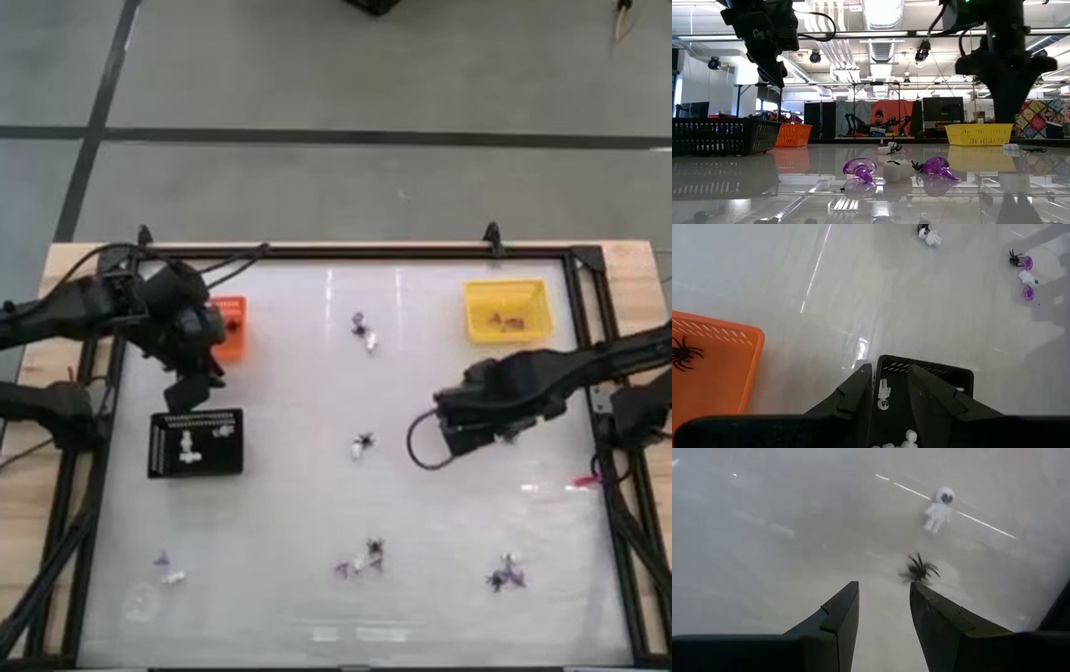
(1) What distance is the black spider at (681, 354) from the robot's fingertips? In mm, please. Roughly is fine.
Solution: 207
